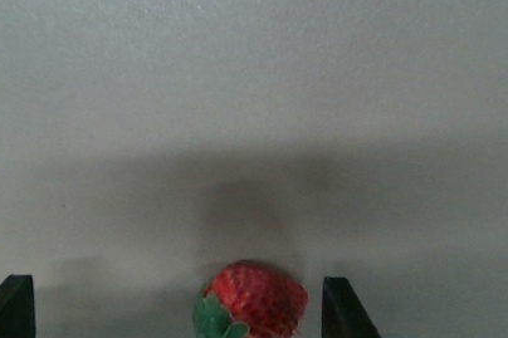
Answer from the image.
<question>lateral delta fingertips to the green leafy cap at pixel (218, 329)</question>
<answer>Right: 1.3 cm</answer>
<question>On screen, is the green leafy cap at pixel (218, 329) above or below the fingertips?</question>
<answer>Below</answer>
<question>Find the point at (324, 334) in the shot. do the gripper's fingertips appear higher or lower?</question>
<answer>Higher</answer>
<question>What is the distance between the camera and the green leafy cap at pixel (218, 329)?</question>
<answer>About 15.2 cm</answer>
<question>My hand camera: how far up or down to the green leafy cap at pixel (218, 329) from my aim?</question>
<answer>Down: 0.8 cm</answer>
